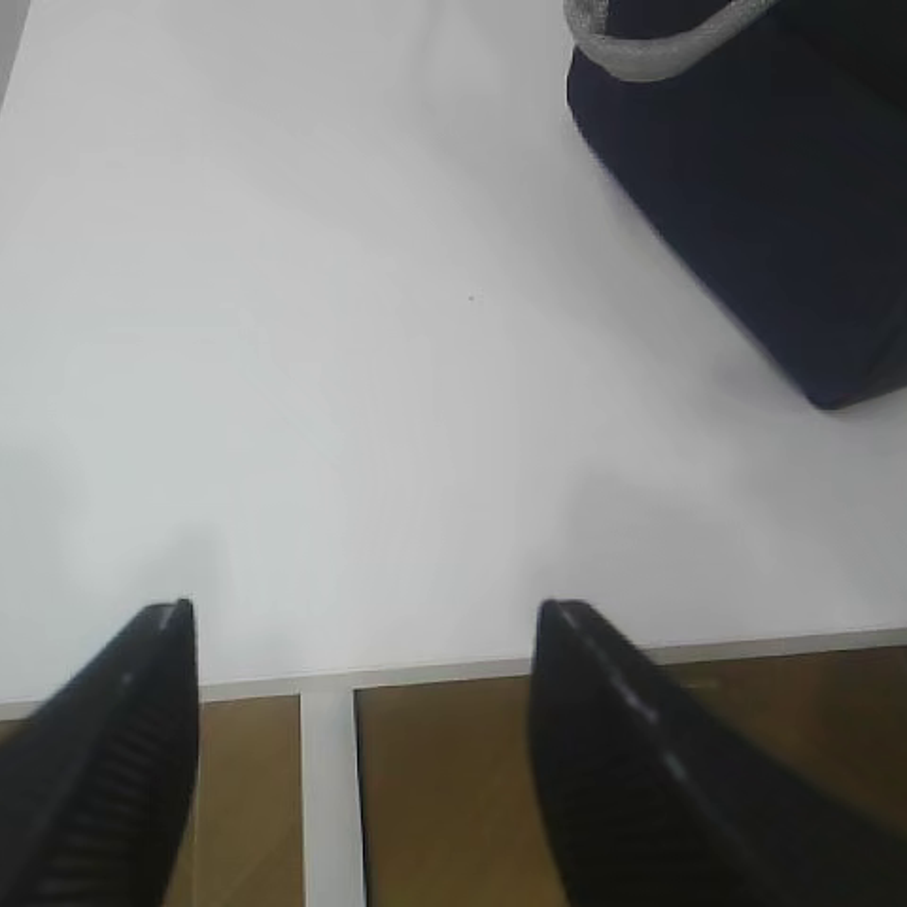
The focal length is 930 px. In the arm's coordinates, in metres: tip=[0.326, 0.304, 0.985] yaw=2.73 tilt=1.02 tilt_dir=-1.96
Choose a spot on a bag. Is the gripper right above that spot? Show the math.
Bag: at (802, 206)
Going straight down, the gripper lands: below the image
Gap right in the image ~ 0.159 m
Gap up in the image ~ 0.226 m
Image right, in the arm's axes = (cos(yaw), sin(yaw)) = (cos(2.73), sin(2.73)) = (-0.916, 0.400)
Image up, in the arm's axes = (-sin(yaw), cos(yaw)) = (-0.400, -0.916)
Move = gap right * image right + gap up * image up = 0.159 * (-0.916, 0.400) + 0.226 * (-0.400, -0.916) = (-0.236, -0.143) m
New position = tip + move = (0.326, 0.304) + (-0.236, -0.143) = (0.090, 0.161) m
Distance to move = sqrt((-0.236)**2 + (-0.143)**2) = 0.276 m
Lined up (within 0.02 m)? 0.276 >= 0.02, so no
